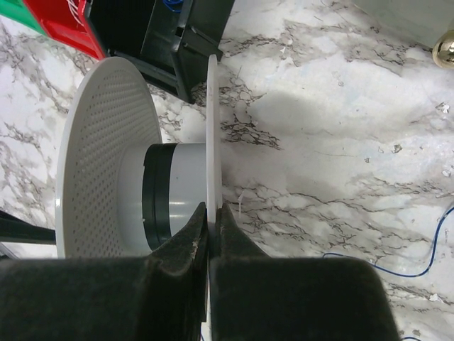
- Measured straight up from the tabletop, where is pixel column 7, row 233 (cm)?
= 20.5
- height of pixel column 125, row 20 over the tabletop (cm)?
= 3.7
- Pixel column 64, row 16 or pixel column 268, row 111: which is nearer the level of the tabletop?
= pixel column 268, row 111
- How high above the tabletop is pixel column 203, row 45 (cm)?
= 4.4
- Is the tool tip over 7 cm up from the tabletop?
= Yes
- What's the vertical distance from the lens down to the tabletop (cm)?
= 27.9
